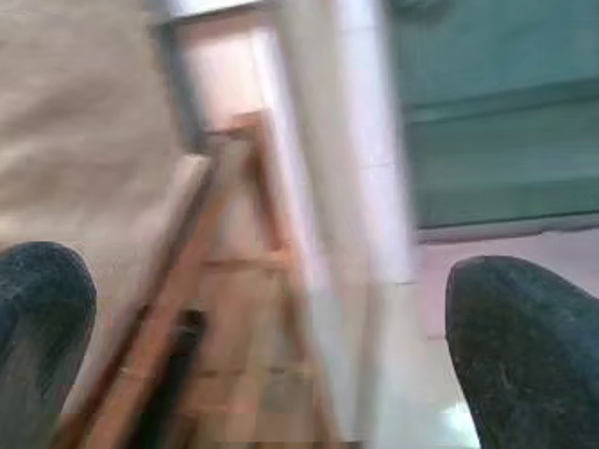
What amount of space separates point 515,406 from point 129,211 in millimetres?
484

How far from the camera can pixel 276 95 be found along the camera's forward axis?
0.89 meters

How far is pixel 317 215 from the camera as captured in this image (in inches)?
38.66

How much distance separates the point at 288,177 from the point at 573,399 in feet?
2.82

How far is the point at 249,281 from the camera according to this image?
35.60 inches

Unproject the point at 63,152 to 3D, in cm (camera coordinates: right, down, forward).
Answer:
(-15.6, -4.7, 46.6)

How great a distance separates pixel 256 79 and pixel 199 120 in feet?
0.49

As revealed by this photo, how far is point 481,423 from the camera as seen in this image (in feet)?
0.32

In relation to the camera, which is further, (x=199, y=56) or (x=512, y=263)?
(x=199, y=56)

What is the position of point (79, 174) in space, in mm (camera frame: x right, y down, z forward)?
(-150, -34, 482)

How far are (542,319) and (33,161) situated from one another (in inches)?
15.80

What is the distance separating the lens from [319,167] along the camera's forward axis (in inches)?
40.35

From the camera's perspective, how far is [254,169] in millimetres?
910

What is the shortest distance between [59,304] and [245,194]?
2.728 feet

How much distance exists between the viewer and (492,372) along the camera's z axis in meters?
0.09

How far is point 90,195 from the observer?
0.49 m

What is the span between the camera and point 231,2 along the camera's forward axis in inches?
32.74

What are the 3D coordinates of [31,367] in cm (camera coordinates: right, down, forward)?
(-3.0, 1.6, 7.8)

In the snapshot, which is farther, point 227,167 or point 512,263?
point 227,167

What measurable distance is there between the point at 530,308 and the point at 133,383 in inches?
17.06
